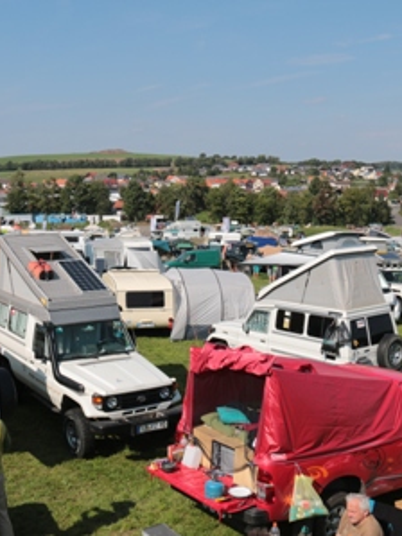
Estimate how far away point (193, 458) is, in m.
8.02
